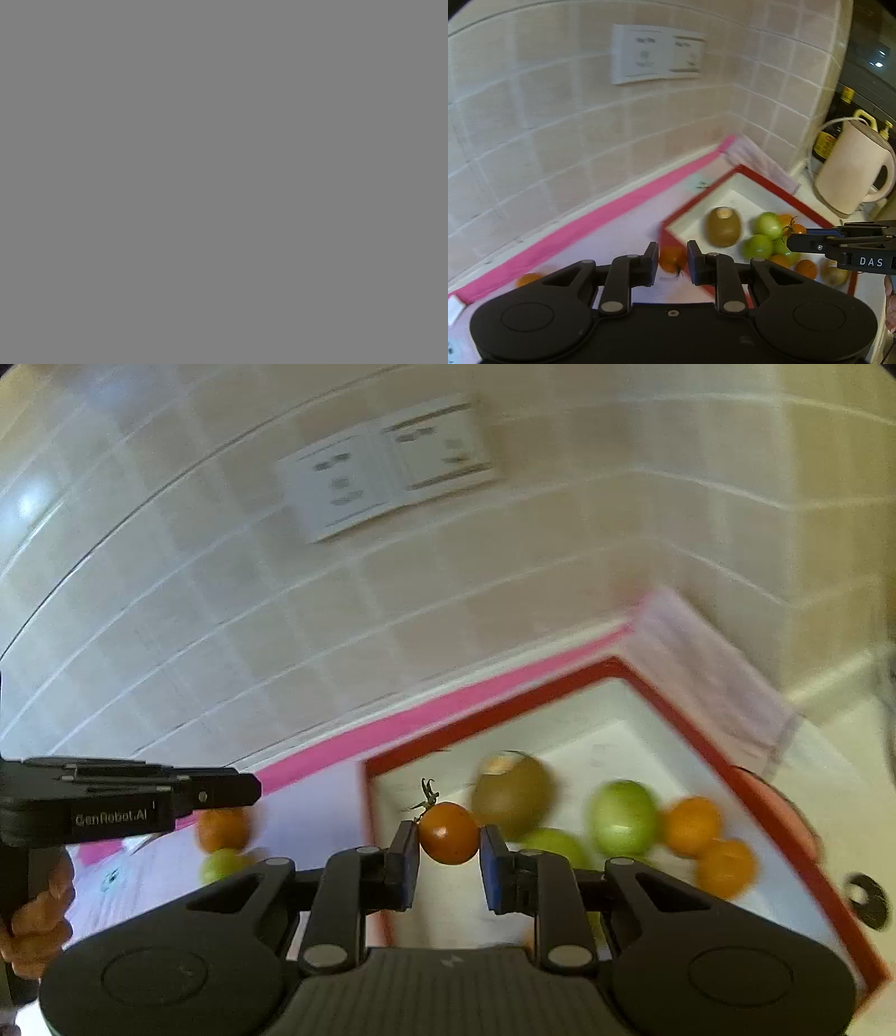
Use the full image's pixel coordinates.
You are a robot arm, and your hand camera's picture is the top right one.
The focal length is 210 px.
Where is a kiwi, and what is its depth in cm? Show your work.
Location: (723, 229)
Edges: (722, 207), (722, 248)
Apparent size = 248 - 207 = 41 px
Actual size ≈ 6.4 cm
Distance from the camera = focal length · actual size / apparent size = 210 · 6.4 / 41 = 32.8 cm
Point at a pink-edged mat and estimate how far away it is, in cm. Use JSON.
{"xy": [604, 213], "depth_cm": 33.4}
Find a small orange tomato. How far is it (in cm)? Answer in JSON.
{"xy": [671, 259], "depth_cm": 13.5}
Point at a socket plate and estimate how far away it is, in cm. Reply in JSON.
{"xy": [656, 53], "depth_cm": 25.0}
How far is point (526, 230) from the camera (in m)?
0.27
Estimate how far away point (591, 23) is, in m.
0.17
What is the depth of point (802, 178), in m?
0.55
